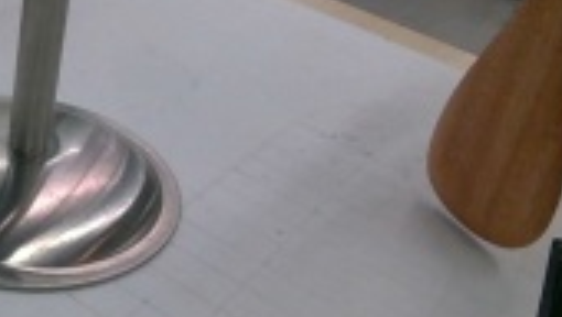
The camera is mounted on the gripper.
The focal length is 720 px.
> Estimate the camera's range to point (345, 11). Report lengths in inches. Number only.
26.8
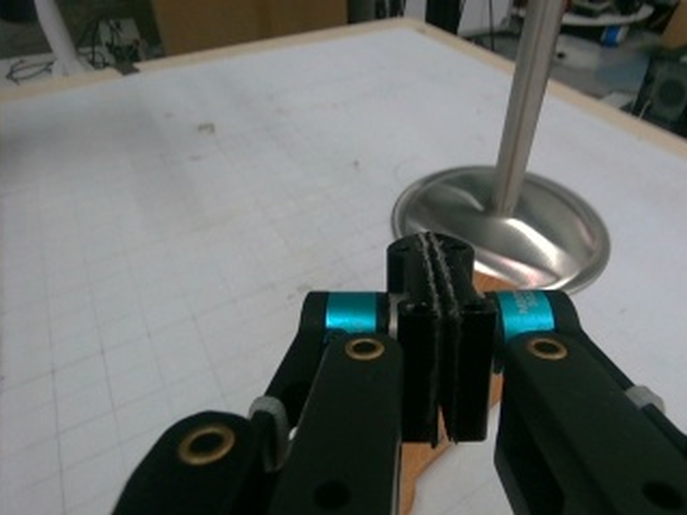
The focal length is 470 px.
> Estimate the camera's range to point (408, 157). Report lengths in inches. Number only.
15.5
